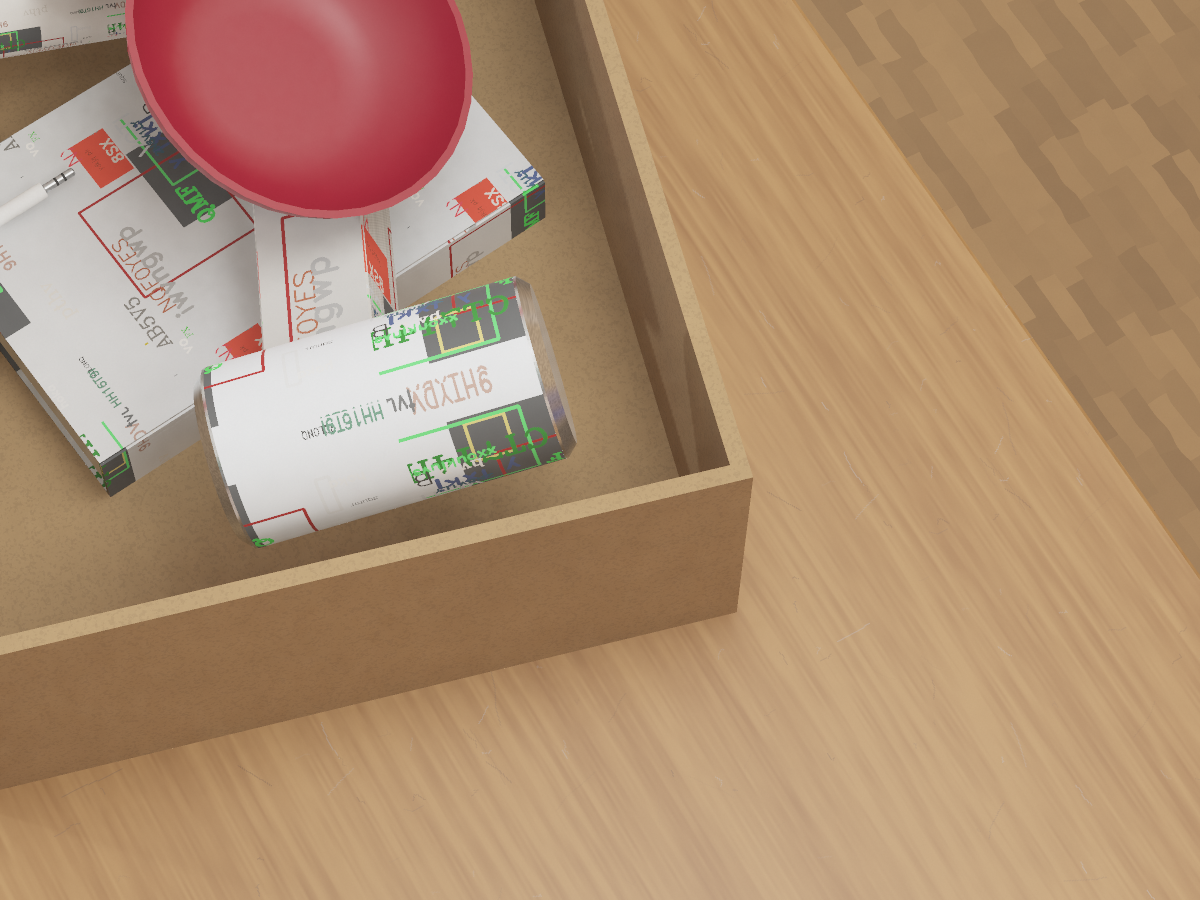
Estimate, in the real 3D scene, the distance from point 781,144 to the bowl located at 306,95.
A. 0.5 ft
B. 0.7 ft
Answer: B
For the log: distance between point 598,91 and the can located at 383,413?
A. 0.3 ft
B. 0.6 ft
Answer: B
Work out how far the can located at 383,413 is from the camera's viewpoint.
A. 3.6 ft
B. 7.6 ft
Answer: A
Tell me how far into the scene the bowl located at 306,95 sits, measured from the camera.
A. 2.2 ft
B. 4.1 ft
Answer: B
If I'm looking through this camera, how far away is the plug located at 31,197?
A. 9.0 ft
B. 4.2 ft
Answer: B
Looking at this photo, is point 842,35 or point 781,144 farther from where the picture was taken?
A. point 781,144
B. point 842,35
Answer: B
